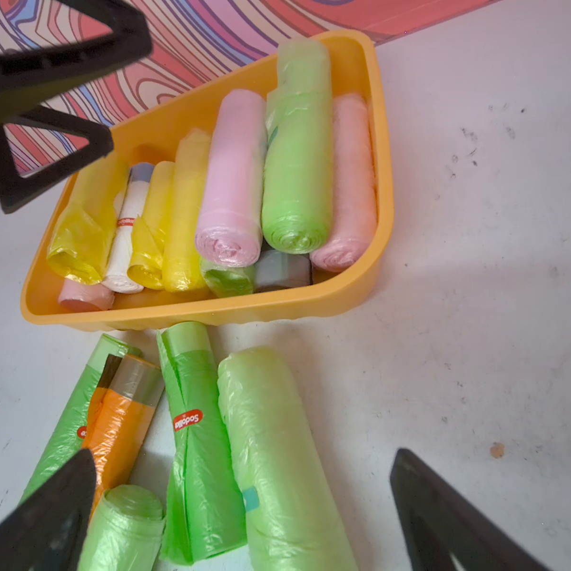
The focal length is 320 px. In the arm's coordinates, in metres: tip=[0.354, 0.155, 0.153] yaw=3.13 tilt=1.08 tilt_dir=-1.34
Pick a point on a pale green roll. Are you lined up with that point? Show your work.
Pale green roll: at (297, 534)
Going straight down, the gripper lands at: (325, 485)
Error right in the image ≈ -0.015 m
Error up in the image ≈ -0.020 m
Image right, in the arm's axes = (cos(yaw), sin(yaw)) = (cos(3.13), sin(3.13)) = (-1.000, 0.012)
Image up, in the arm's axes = (-sin(yaw), cos(yaw)) = (-0.012, -1.000)
Move = error right × image right + error up × image up = -0.015 × (-1.000, 0.012) + (-0.020) × (-0.012, -1.000) = (0.015, 0.020) m
Goal = tip + move = (0.354, 0.155) + (0.015, 0.020) = (0.369, 0.175) m
Distance to move = √(0.015² + 0.020²) = 0.025 m
Lined up (within 0.02 m)? 0.025 ≥ 0.02, so no
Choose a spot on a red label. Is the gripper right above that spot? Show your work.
Red label: at (192, 417)
Going straight down, the gripper lands at: (325, 485)
Error right in the image ≈ -0.085 m
Error up in the image ≈ 0.039 m
Image right, in the arm's axes = (cos(yaw), sin(yaw)) = (cos(3.13), sin(3.13)) = (-1.000, 0.012)
Image up, in the arm's axes = (-sin(yaw), cos(yaw)) = (-0.012, -1.000)
Move = error right × image right + error up × image up = -0.085 × (-1.000, 0.012) + 0.039 × (-0.012, -1.000) = (0.085, -0.040) m
Goal = tip + move = (0.354, 0.155) + (0.085, -0.040) = (0.439, 0.115) m
Distance to move = √(0.085² + (-0.040)²) = 0.094 m
Lined up (within 0.02 m)? 0.094 ≥ 0.02, so no
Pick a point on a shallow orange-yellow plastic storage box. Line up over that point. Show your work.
Shallow orange-yellow plastic storage box: at (148, 135)
Going straight down, the gripper lands at: (325, 485)
Error right in the image ≈ -0.165 m
Error up in the image ≈ 0.352 m
Image right, in the arm's axes = (cos(yaw), sin(yaw)) = (cos(3.13), sin(3.13)) = (-1.000, 0.012)
Image up, in the arm's axes = (-sin(yaw), cos(yaw)) = (-0.012, -1.000)
Move = error right × image right + error up × image up = -0.165 × (-1.000, 0.012) + 0.352 × (-0.012, -1.000) = (0.161, -0.354) m
Goal = tip + move = (0.354, 0.155) + (0.161, -0.354) = (0.515, -0.199) m
Distance to move = √(0.161² + (-0.354)²) = 0.389 m
Already lined up (within 0.02 m)? 0.389 ≥ 0.02, so no
